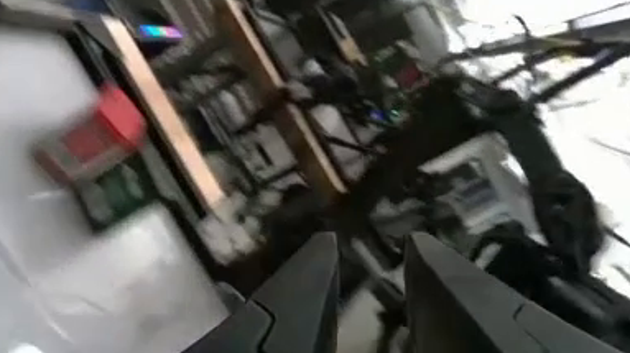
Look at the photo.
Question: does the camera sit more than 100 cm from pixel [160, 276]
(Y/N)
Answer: N.

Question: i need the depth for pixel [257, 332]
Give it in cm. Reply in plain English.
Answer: Somewhere near 6.5 cm.

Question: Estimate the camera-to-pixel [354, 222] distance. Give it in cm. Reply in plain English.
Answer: The depth is 64.9 cm.

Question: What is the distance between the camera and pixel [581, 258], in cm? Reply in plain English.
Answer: 45.2 cm, roughly.

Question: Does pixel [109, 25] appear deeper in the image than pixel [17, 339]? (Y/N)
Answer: Y.

